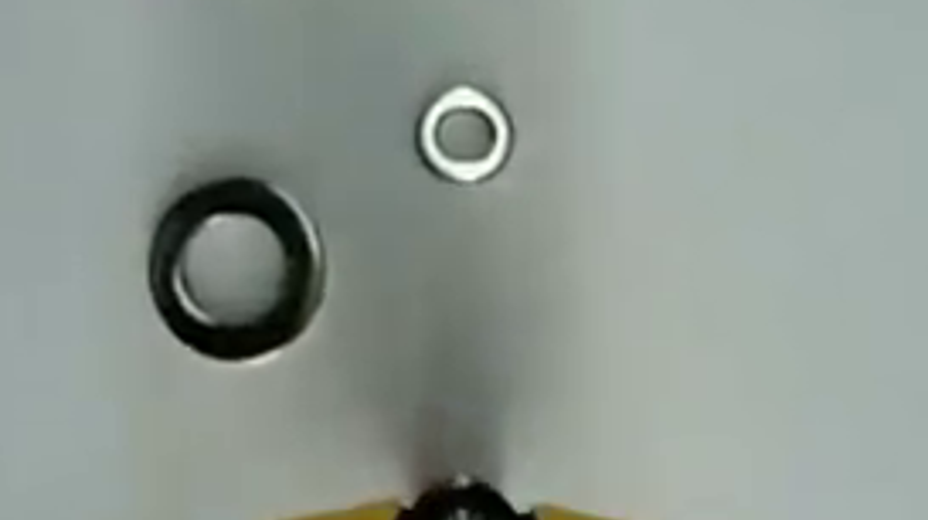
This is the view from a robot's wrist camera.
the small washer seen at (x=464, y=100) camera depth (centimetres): 14.0
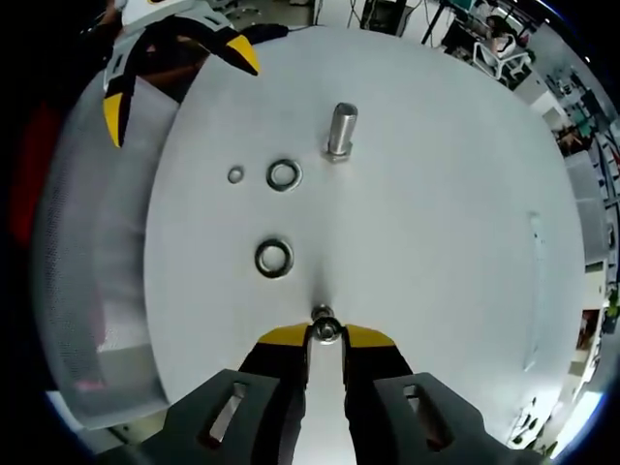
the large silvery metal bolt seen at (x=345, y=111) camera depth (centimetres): 13.7
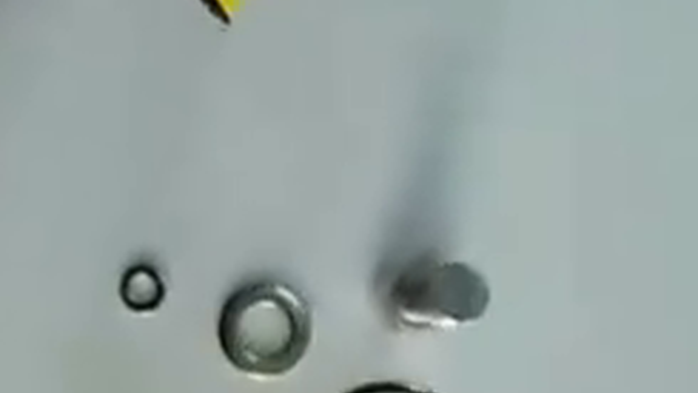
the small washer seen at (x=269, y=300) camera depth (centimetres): 22.5
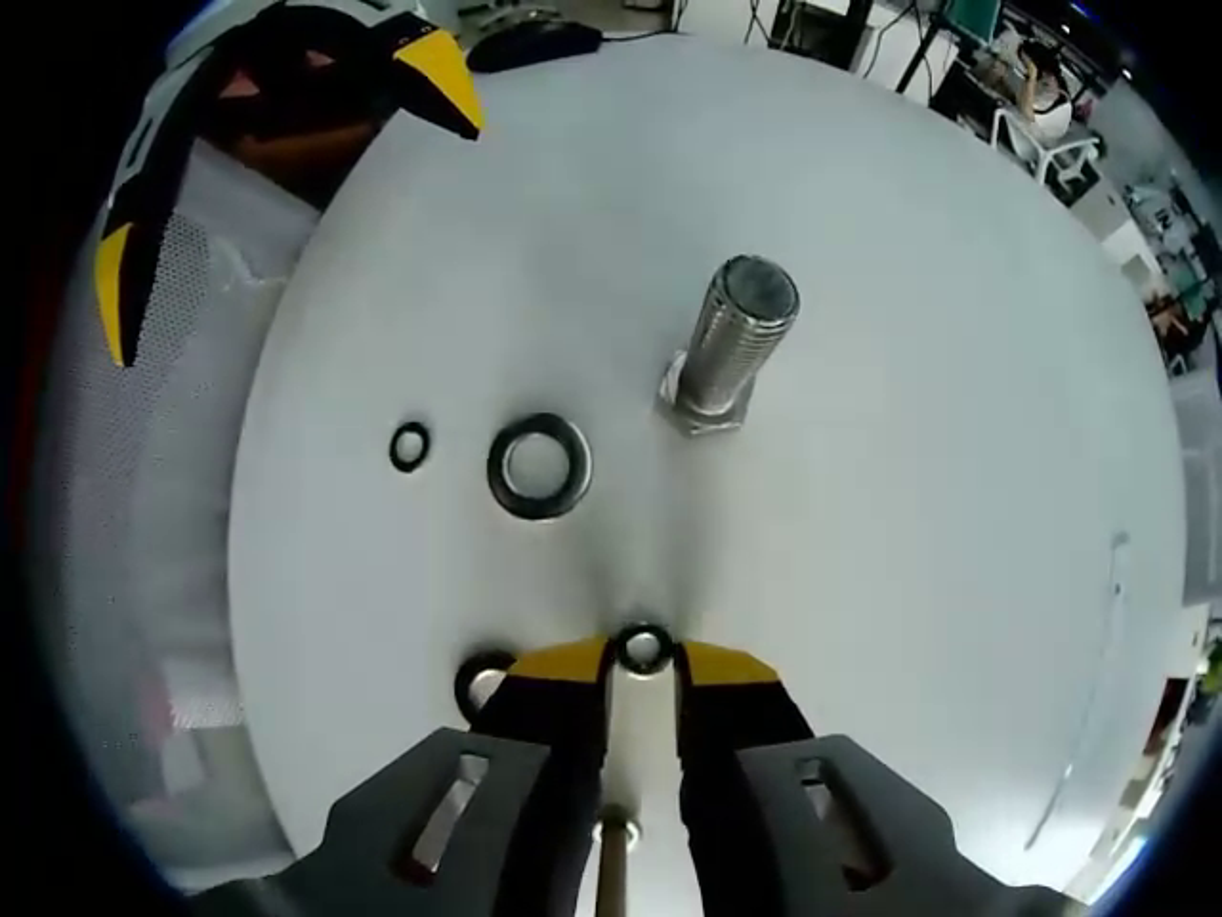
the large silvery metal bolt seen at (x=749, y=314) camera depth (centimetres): 7.1
